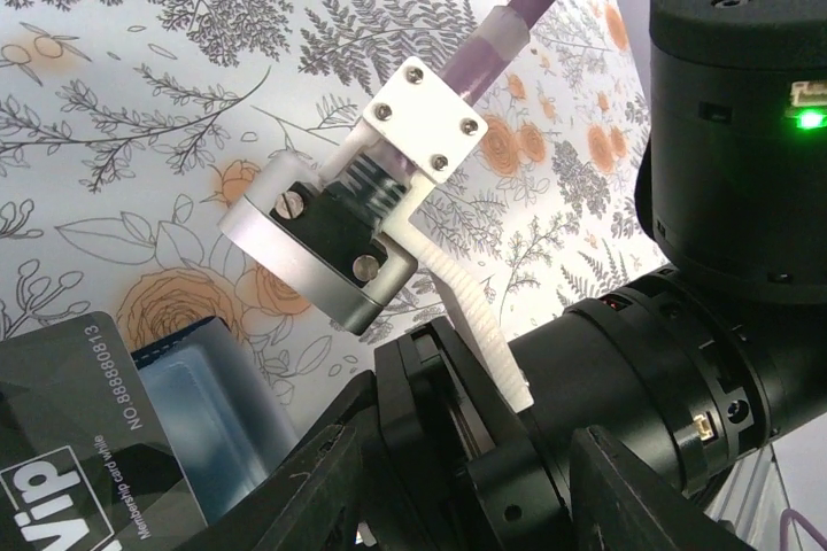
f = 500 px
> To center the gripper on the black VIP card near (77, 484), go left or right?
With respect to the fingers, the black VIP card near (77, 484) is located on the left.
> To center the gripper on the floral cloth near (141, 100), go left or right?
With respect to the fingers, the floral cloth near (141, 100) is located on the left.
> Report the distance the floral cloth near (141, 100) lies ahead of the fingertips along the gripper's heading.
The forward offset of the floral cloth near (141, 100) from the gripper's fingertips along the tool axis is 4 inches.
